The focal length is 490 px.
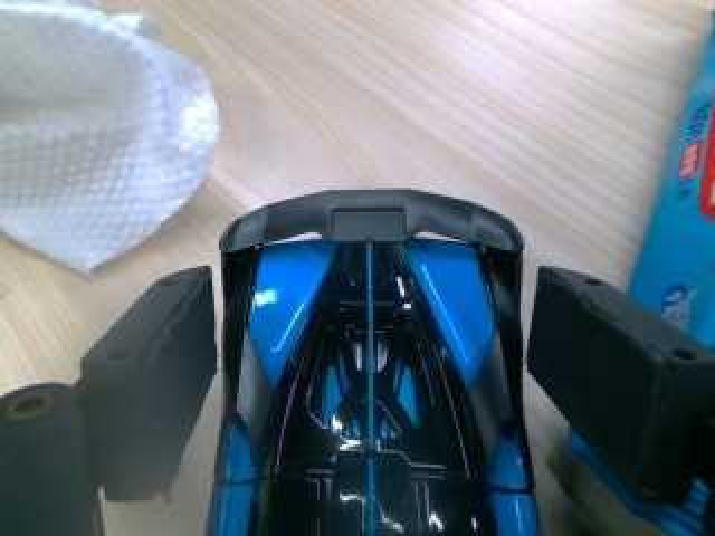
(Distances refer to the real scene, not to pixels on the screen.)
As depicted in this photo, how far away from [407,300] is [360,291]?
0.033ft

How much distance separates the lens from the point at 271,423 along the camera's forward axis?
0.09 m

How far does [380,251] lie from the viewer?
11.0 centimetres

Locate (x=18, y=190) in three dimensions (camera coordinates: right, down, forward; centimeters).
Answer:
(-10.2, -2.3, 13.9)

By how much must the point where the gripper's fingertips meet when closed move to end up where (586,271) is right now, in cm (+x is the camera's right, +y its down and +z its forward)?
(6.4, -0.7, 3.1)

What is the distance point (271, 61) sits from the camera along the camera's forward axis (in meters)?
0.19

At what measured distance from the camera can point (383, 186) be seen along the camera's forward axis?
0.16 meters

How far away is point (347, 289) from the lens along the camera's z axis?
0.347ft

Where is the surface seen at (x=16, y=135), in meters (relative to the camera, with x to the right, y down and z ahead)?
(-0.095, -0.037, 0.129)

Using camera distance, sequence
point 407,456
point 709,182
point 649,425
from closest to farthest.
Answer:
point 649,425 < point 407,456 < point 709,182

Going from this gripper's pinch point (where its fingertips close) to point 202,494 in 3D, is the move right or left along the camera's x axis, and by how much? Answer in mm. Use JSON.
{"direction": "left", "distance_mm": 40}

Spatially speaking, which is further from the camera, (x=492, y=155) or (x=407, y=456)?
(x=492, y=155)

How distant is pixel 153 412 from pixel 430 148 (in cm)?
13.1

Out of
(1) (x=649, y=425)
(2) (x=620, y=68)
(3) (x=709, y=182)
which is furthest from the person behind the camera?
(2) (x=620, y=68)

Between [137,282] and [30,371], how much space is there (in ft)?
0.12

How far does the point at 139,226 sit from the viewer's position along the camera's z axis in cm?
14.7

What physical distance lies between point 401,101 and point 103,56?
0.10 meters

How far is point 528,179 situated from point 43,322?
0.513ft

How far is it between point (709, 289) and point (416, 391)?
0.183ft

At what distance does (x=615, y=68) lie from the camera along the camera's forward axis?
7.35 inches

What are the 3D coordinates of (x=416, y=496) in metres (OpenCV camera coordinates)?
(0.010, 0.040, 0.085)

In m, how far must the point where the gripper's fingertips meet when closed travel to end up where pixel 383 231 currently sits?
0.02

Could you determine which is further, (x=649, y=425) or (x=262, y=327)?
(x=262, y=327)

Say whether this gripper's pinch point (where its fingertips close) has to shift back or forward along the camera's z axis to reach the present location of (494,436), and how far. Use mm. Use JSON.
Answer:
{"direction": "back", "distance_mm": 18}

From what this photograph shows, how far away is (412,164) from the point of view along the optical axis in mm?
165

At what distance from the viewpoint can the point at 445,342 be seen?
10.0cm

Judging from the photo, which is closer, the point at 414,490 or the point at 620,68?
the point at 414,490
